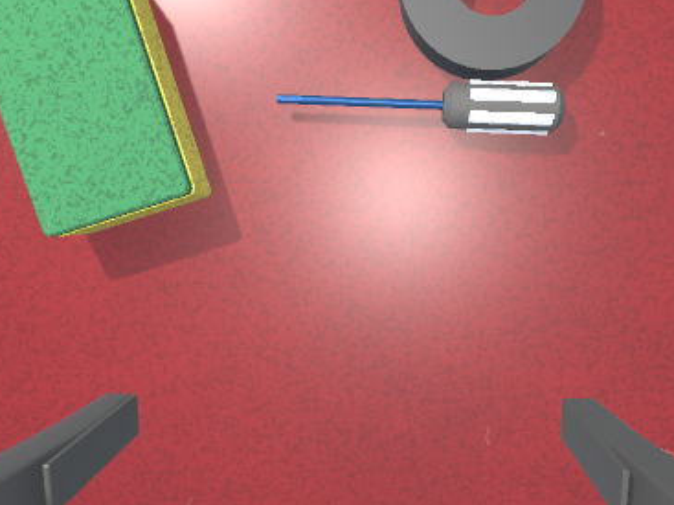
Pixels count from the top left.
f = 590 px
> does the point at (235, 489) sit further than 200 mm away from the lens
Yes
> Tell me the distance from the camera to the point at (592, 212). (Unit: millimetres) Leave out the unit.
245
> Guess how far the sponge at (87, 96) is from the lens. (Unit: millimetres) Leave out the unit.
232
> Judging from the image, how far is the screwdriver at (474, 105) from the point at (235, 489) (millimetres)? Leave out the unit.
195
